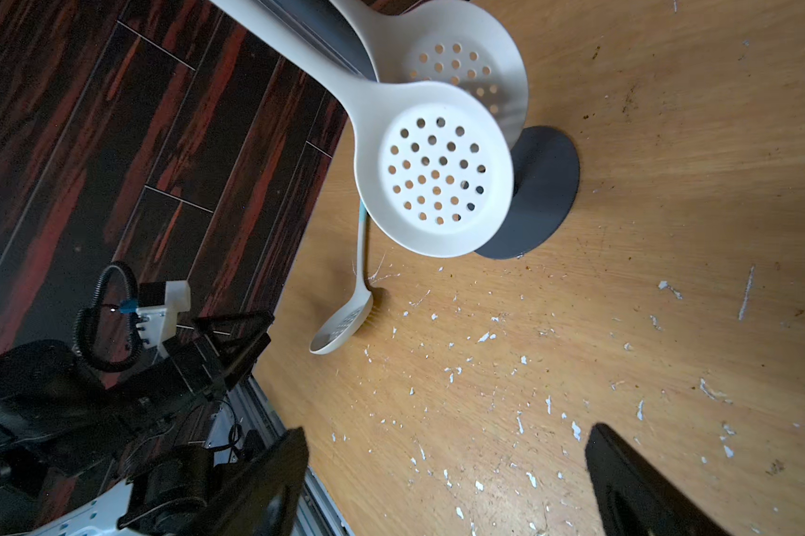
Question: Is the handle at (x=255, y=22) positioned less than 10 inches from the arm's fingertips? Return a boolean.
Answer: True

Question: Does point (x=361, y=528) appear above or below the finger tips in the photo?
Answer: Below

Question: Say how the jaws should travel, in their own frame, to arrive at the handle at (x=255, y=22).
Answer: Left by 3.6 inches / up by 4.6 inches / forward by 4.8 inches

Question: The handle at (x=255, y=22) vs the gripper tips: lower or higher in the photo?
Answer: Higher

